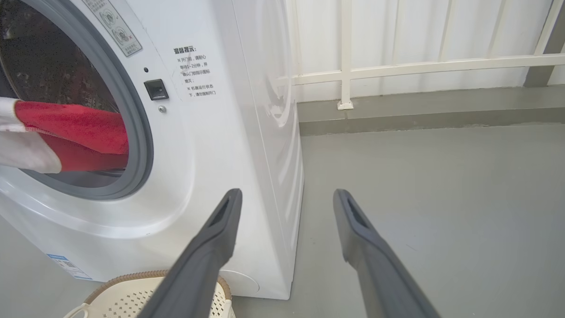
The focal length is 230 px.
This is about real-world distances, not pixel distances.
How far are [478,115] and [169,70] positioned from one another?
1114 mm

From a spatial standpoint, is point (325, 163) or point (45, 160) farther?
point (325, 163)

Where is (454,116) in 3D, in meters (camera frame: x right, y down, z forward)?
(0.685, -0.169, 0.906)

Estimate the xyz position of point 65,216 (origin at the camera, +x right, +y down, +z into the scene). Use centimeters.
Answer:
(-40.7, 10.8, 41.4)

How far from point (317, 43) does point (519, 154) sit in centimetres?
82.4

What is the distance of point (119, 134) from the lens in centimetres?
31.4

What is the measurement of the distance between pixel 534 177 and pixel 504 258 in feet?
1.16

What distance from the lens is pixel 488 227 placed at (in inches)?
21.53

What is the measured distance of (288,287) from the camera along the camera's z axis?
437mm

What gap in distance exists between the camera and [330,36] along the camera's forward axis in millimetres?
935

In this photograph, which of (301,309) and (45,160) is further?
(301,309)

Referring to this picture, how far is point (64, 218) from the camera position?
0.41 meters

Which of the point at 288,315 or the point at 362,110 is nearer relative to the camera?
the point at 288,315

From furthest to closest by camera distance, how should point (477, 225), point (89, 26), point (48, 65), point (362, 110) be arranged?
point (362, 110) > point (477, 225) > point (48, 65) > point (89, 26)

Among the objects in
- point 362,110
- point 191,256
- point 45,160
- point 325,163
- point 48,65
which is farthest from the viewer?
point 362,110

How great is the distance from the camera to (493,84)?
39.97 inches

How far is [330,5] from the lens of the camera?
0.88 metres

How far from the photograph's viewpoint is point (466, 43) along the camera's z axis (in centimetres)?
89.1

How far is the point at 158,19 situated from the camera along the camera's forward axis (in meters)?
0.19

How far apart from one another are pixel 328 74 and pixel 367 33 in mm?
217

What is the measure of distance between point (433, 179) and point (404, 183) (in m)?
0.09

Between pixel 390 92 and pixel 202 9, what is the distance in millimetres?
1101

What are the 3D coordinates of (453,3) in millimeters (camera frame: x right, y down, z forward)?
(624, -565, 812)
